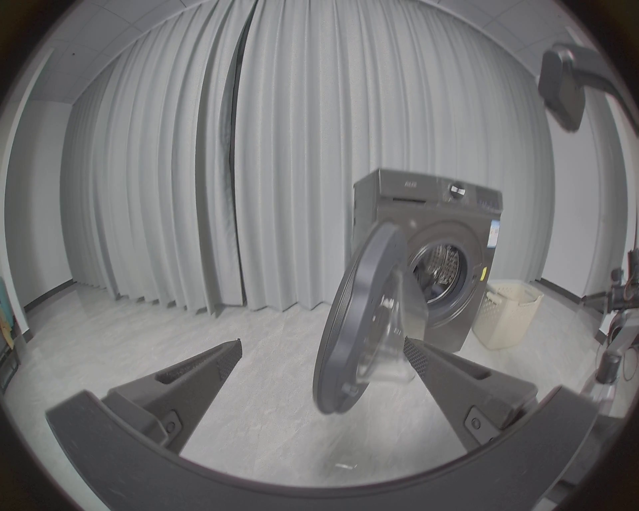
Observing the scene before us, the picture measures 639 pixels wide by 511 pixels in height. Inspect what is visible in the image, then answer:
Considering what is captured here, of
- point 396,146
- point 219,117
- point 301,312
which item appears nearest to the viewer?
point 219,117

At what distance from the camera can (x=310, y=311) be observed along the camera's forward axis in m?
1.199

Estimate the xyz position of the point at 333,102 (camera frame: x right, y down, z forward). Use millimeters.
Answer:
(92, -917, 833)

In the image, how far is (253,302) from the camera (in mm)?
1155

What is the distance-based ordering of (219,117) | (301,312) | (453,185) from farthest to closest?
(301,312), (219,117), (453,185)

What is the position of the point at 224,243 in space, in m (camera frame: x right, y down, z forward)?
(-0.601, -0.077, 1.028)

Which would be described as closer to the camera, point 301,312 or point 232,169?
point 232,169

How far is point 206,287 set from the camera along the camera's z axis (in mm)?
971

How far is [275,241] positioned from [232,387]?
0.814 metres

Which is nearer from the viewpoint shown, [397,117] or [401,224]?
[401,224]

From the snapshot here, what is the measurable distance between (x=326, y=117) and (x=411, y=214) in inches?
32.83

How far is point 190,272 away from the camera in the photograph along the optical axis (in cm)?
95.2

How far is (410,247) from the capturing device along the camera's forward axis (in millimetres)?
557

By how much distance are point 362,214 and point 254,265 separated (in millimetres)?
769

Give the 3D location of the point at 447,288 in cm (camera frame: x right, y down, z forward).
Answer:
(60.5, 15.6, 68.9)

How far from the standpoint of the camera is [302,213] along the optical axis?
3.384 ft

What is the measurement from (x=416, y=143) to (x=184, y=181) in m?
1.463

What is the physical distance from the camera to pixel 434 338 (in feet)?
2.176

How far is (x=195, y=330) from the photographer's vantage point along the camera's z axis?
0.931 meters

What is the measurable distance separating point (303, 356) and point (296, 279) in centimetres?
52.4

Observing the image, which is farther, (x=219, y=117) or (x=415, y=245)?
(x=219, y=117)

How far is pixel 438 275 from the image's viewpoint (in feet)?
2.408

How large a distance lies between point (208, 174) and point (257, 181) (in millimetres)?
313
